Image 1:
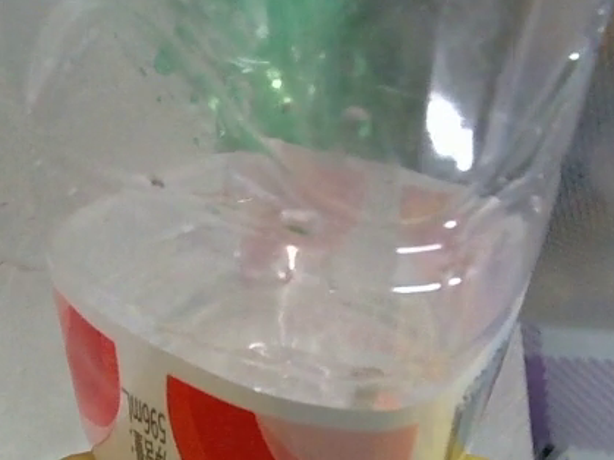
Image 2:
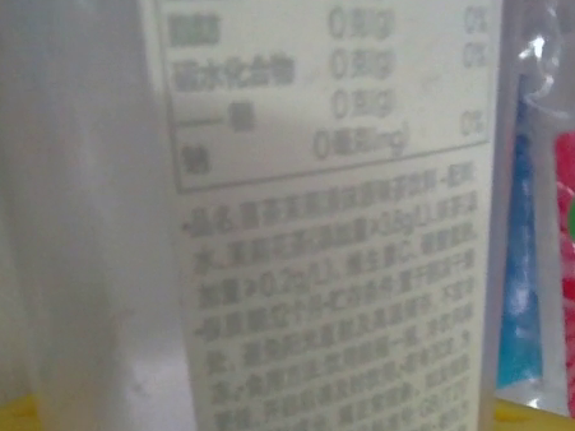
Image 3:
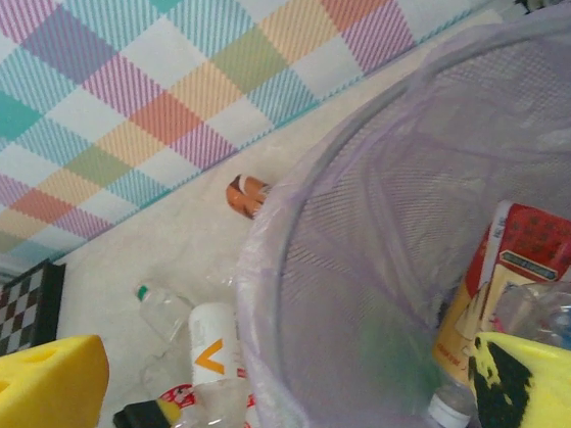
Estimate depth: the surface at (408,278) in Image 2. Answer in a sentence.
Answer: That's 5.4 cm.
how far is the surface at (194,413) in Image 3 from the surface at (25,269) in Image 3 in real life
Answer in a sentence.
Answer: That's roughly 71.9 cm.
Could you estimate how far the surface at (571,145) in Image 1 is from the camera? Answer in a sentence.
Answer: That's 21.8 cm.
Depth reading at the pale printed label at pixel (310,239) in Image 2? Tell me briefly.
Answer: Looks like 4.8 cm.
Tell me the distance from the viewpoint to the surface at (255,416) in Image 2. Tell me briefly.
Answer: About 4.7 cm.
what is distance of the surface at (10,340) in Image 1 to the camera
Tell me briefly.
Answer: Looks like 17.0 cm.
